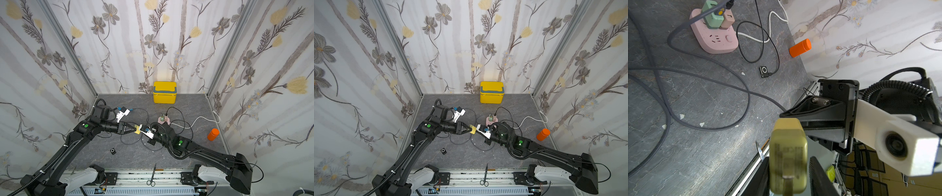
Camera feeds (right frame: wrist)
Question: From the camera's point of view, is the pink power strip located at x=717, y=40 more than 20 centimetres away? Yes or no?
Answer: Yes

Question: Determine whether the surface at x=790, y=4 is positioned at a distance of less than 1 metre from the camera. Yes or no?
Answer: Yes

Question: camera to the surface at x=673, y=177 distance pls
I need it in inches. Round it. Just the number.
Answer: 9

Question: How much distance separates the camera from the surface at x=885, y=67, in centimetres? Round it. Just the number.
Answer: 60

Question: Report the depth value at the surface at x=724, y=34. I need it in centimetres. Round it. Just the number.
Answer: 33

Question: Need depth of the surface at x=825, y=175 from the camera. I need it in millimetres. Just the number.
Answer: 73

